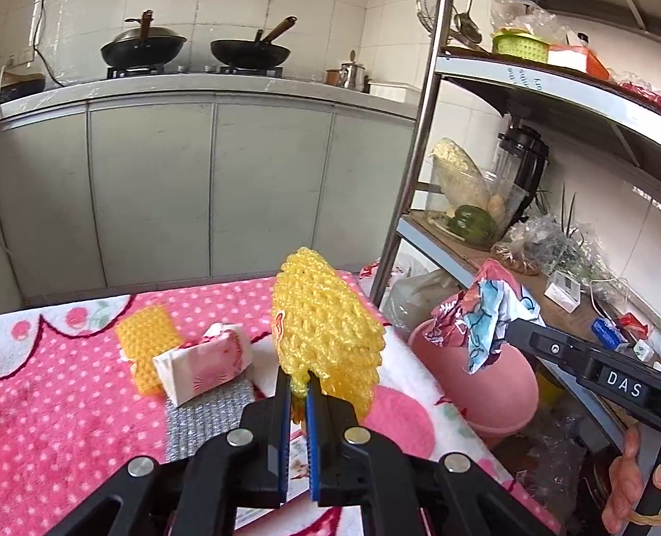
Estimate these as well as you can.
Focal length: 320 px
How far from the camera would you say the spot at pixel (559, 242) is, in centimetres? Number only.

57.4

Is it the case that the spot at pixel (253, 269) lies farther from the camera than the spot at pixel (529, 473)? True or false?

true

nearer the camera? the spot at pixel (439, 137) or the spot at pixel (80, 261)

spot at pixel (80, 261)

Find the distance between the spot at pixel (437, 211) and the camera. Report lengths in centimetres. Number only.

67.5

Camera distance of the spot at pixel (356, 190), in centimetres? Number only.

121.5

